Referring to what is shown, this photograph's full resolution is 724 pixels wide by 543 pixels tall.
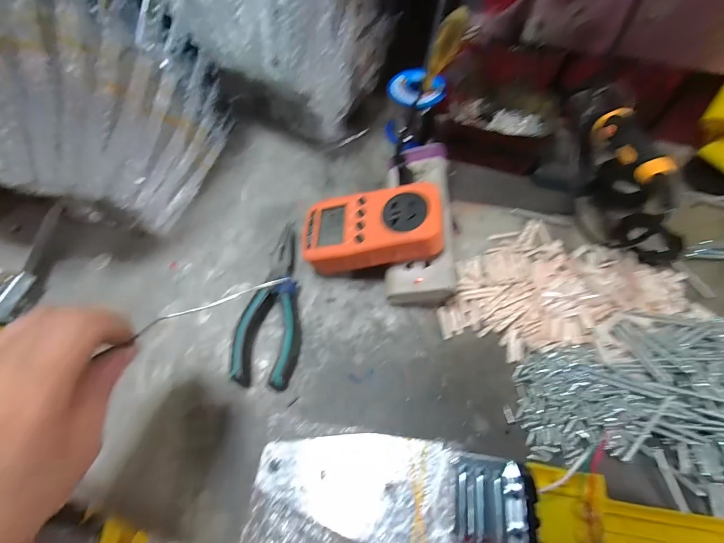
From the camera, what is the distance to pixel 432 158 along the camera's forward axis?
34.1 centimetres

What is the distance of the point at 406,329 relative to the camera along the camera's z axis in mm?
296

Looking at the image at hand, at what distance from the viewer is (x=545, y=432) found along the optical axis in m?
0.25

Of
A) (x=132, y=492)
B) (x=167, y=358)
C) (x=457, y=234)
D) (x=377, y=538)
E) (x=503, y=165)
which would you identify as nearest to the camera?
(x=377, y=538)

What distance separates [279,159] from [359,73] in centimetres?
13.8

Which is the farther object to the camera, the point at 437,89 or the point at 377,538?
the point at 437,89

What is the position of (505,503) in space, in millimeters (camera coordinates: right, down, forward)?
(92, 149, 207)

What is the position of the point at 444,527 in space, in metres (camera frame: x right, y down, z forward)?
(0.053, 0.164, 0.206)

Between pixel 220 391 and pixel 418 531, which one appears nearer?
pixel 418 531

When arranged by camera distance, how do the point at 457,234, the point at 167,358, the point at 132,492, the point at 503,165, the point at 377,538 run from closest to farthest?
the point at 377,538, the point at 132,492, the point at 167,358, the point at 457,234, the point at 503,165

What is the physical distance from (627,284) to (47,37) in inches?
19.25

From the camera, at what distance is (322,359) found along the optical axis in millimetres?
285

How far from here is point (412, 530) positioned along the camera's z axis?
207 mm

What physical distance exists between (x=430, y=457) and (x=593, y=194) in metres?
0.32

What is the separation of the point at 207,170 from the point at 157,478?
0.998ft

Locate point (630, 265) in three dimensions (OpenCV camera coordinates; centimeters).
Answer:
(25.8, -0.5, 31.0)

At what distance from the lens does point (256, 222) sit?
1.163 ft

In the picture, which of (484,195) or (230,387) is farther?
(484,195)

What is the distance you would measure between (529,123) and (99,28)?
0.41m

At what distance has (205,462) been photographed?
9.94 inches

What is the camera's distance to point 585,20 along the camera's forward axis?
315 mm

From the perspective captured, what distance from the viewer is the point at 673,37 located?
0.995 feet
